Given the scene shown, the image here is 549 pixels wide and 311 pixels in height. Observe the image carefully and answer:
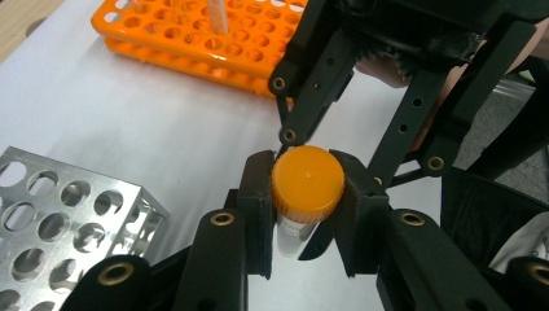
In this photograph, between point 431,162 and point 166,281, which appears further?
point 431,162

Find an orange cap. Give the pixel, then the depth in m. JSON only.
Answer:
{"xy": [308, 180], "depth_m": 0.074}

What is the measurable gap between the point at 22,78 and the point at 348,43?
0.366 metres

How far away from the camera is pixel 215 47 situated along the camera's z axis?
29.6 cm

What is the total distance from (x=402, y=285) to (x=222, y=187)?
22.2cm

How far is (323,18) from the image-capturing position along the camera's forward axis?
11.6 cm

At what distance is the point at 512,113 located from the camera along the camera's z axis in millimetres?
1247

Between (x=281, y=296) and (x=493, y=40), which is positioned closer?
(x=493, y=40)

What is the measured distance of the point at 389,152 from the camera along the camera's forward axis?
0.105 m

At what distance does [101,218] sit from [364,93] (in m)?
0.292

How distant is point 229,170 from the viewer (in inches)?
11.06

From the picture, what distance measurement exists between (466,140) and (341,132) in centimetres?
111.7

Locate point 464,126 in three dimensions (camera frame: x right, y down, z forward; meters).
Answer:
(0.065, -0.010, 0.096)

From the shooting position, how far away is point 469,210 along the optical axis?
396 millimetres

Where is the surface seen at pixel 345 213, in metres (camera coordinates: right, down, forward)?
(0.020, 0.017, 0.082)

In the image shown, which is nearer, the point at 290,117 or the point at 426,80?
the point at 426,80

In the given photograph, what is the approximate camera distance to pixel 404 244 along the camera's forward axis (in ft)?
0.206

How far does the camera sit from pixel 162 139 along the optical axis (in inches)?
11.39
